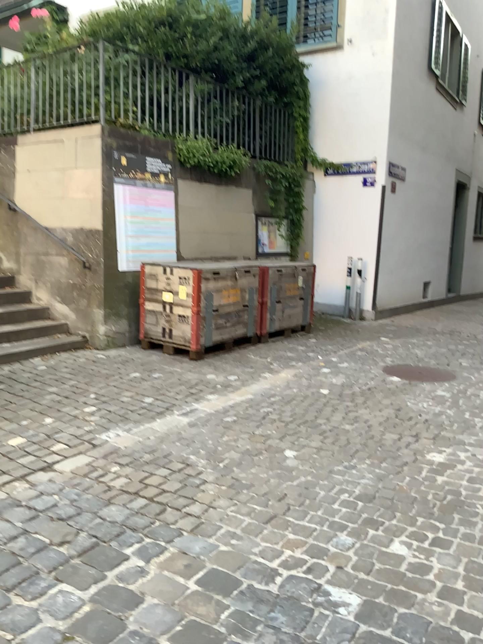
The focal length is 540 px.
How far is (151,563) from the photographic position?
2.06 metres

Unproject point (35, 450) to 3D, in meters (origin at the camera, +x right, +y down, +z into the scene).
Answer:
(-1.20, 0.79, 3.12)

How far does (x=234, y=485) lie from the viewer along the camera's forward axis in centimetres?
271

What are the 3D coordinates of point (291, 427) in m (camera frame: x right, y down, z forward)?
(0.34, 0.75, 3.56)

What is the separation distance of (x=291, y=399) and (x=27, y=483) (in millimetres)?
2074

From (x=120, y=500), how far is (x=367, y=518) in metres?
1.15

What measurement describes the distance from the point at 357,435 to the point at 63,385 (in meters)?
2.35

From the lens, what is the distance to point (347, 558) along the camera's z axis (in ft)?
6.84

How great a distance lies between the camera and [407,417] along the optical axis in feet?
12.3

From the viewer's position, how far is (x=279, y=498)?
2582 mm

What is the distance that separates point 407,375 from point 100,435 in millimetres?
2850

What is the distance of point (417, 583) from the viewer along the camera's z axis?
192 cm

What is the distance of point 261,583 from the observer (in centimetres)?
195

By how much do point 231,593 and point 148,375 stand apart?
9.86ft

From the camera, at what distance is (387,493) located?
2.63 metres

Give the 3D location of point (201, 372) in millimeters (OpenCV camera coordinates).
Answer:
(-364, 533, 4965)

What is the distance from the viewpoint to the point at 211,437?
3369 mm
